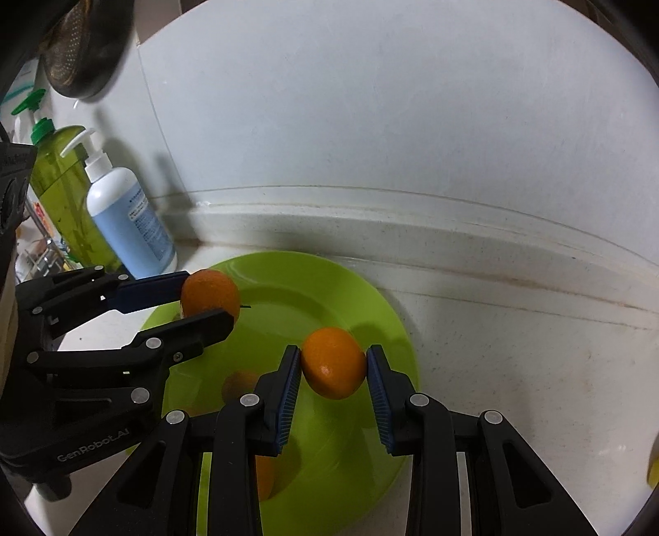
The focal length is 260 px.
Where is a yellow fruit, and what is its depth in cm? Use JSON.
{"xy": [333, 358], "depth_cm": 10.8}
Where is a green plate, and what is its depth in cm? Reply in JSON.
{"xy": [333, 469], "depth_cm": 11.2}
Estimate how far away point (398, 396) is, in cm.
8.1
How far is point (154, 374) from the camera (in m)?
0.07
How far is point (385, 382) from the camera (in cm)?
8.9
